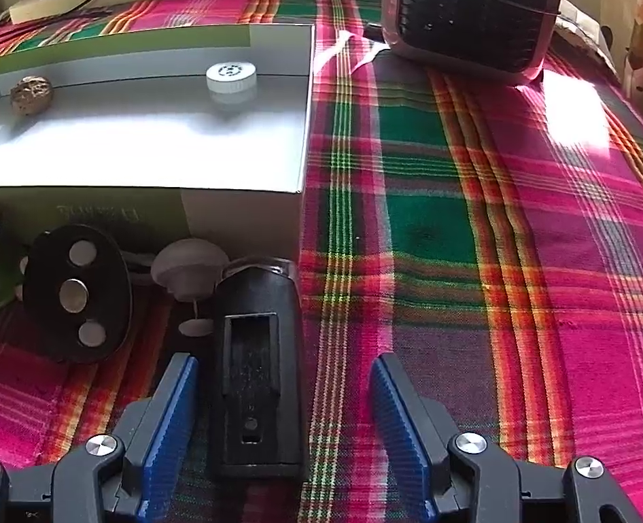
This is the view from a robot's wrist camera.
Seen from the camera, point <298, 346> lies at a depth of 11 cm.
The picture puts point <514, 143> at a depth of 21 cm.
Point <474, 352> lies at roughly 13 cm from the camera.
